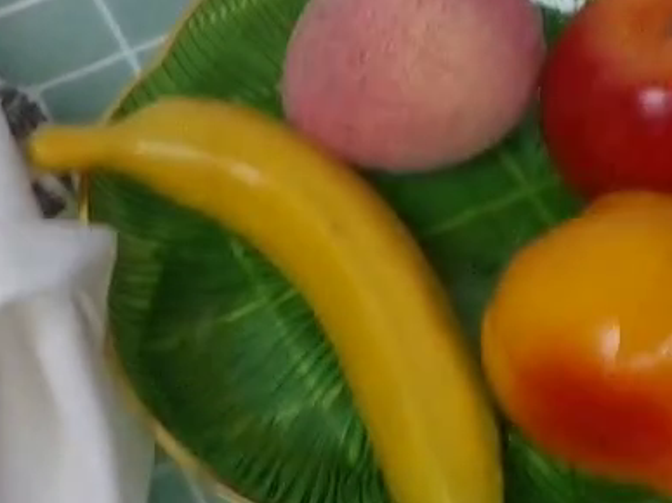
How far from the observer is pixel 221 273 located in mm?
505

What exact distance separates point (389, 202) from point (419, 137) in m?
0.04

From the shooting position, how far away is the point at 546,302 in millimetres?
417

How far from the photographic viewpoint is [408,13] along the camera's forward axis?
0.47 metres

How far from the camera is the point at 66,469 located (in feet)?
1.32

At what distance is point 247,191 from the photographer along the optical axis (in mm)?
476

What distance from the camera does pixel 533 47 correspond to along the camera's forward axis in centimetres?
47.6

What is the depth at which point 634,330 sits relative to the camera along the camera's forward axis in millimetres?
404

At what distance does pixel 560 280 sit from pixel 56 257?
0.433 ft

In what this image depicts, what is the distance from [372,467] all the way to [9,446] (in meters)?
0.12

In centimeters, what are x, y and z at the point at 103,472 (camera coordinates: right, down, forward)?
(-5.9, 5.6, 39.5)

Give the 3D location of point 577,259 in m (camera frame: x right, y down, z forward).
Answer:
(0.064, 0.002, 0.418)

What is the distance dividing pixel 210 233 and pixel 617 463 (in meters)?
0.16

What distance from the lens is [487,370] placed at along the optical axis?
44.1 centimetres

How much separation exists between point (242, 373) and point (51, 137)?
0.09 meters

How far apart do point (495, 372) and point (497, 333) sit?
11mm

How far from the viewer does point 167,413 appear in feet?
1.53

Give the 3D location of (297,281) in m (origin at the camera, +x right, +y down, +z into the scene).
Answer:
(-0.012, 0.009, 0.476)
